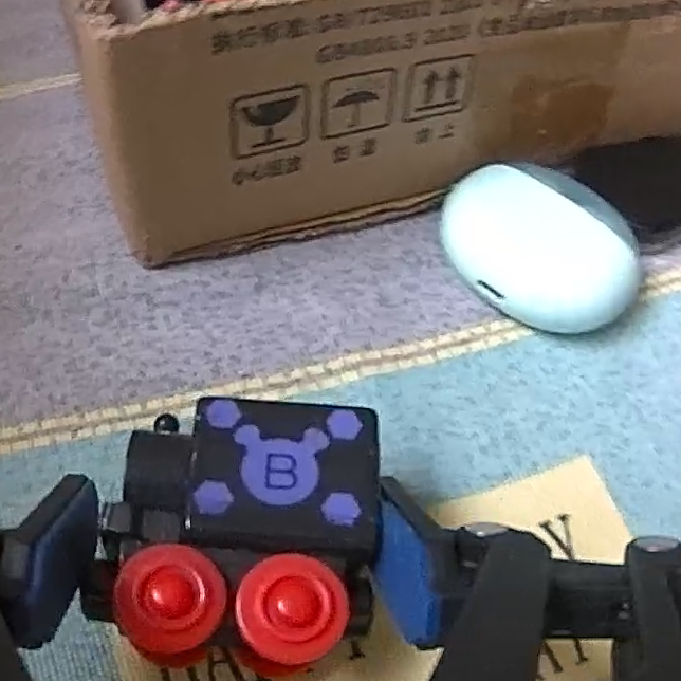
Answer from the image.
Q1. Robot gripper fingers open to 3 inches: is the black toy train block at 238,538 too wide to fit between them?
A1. No.

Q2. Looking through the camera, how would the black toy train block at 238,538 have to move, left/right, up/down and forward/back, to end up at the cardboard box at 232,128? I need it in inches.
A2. 0.0 to the left, 3.2 up and 2.3 forward

